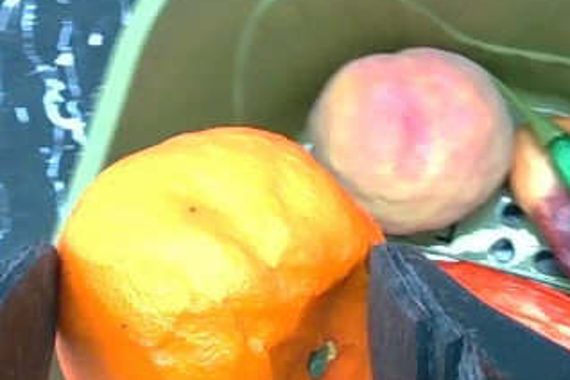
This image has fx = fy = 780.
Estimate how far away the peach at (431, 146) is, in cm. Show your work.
Physical span ≈ 7.3 cm
Opposite edges: (352, 61), (482, 202)
Span in the image = √((482 - 352)² + (202 - 61)²) = 192 px
Distance from the camera = focal length · physical span / span in the image = 780 · 7.3 / 192 = 29.7 cm
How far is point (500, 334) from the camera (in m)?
0.097
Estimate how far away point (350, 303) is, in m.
0.150
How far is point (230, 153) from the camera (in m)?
0.145
